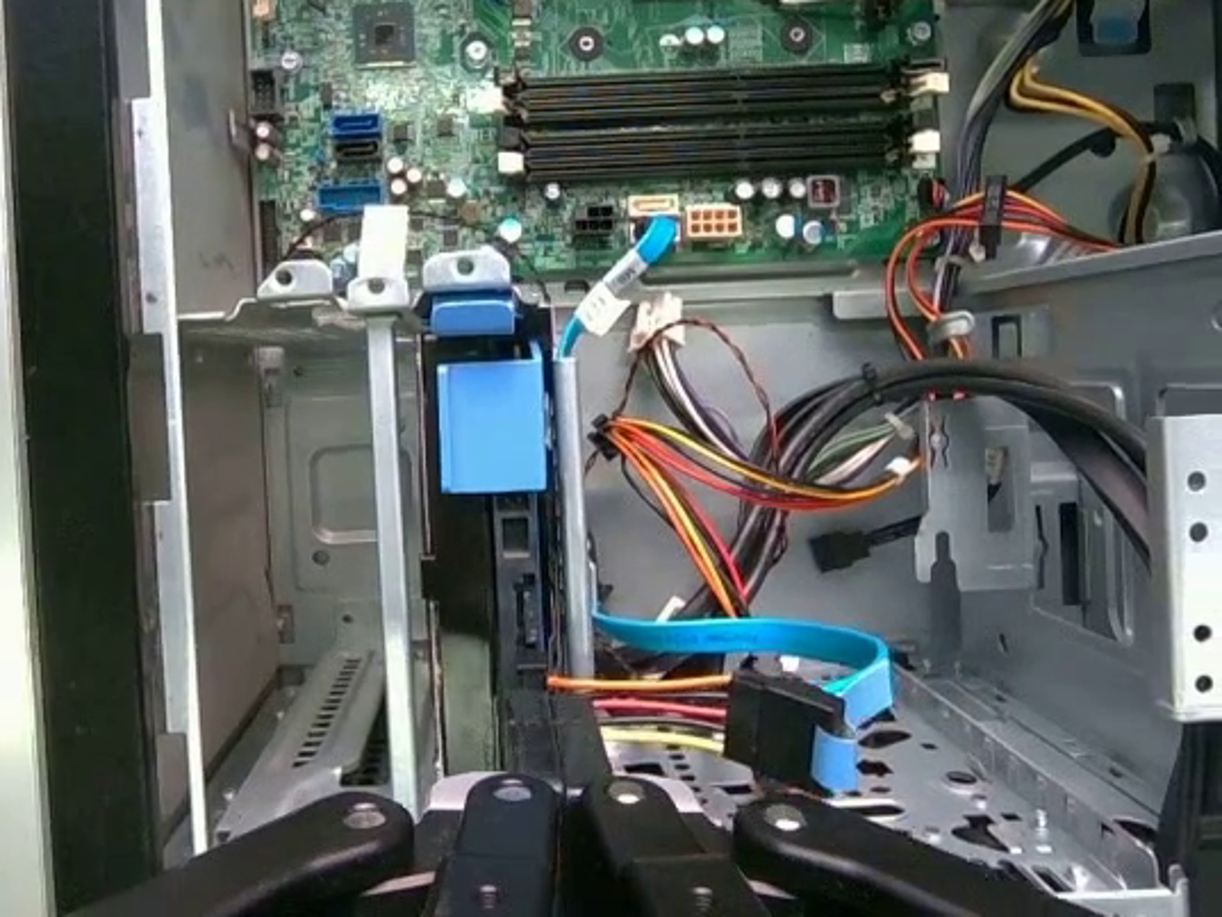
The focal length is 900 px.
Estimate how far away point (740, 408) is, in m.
0.33
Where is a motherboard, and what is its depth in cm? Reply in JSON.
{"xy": [526, 35], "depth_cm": 31.6}
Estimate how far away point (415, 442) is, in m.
0.18
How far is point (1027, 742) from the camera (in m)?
0.26
